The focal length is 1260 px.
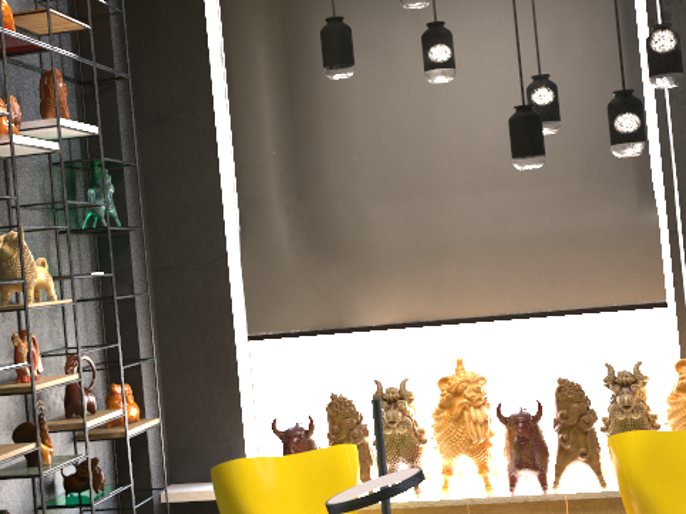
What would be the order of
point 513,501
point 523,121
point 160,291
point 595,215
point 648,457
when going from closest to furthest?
point 523,121 → point 648,457 → point 513,501 → point 595,215 → point 160,291

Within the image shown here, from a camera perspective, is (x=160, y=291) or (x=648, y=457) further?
(x=160, y=291)

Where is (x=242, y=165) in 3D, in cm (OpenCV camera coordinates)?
(-54, -49, 674)

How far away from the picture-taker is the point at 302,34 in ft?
21.8

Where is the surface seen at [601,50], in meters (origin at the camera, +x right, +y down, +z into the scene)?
(1.31, -1.05, 6.40)

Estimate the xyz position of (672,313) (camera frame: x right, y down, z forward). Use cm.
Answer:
(170, 29, 658)

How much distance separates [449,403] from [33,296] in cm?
198

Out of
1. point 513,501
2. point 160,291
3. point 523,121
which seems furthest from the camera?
point 160,291

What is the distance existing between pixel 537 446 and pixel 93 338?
2.29m

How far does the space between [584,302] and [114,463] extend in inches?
101

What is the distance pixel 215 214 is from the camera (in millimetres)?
6762

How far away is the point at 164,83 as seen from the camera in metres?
6.80

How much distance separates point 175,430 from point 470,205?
6.55ft

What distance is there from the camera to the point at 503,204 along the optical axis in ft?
21.3

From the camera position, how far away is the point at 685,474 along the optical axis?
5100mm

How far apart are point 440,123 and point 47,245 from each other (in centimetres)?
210

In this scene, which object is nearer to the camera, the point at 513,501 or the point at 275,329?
the point at 513,501

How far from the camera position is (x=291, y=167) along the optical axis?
6696 millimetres

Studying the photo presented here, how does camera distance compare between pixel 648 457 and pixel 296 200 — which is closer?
pixel 648 457

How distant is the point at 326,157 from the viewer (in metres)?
6.63

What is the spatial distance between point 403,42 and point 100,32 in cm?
159

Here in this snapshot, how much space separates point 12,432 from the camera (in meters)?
5.40

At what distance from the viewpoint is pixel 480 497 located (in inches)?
232
